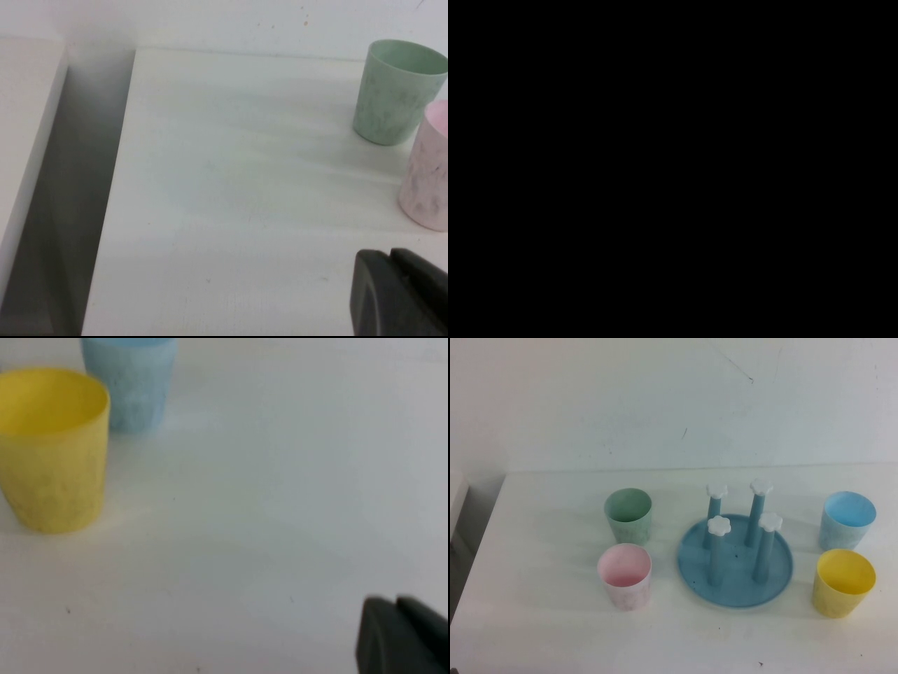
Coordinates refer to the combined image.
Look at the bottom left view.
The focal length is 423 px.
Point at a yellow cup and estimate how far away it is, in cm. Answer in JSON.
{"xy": [52, 450], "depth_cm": 22.9}
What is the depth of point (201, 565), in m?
0.289
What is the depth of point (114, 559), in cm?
28.4
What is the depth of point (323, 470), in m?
0.384
